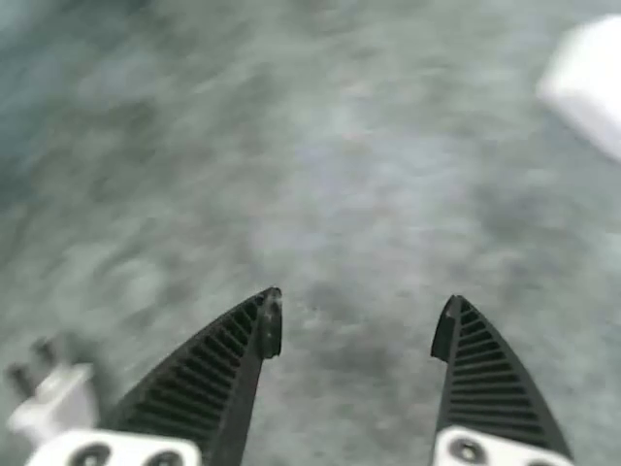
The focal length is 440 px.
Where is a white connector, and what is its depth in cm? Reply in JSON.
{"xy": [59, 405], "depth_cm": 14.9}
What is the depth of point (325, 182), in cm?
15.5
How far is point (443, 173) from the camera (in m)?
0.160
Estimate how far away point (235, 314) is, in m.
0.115
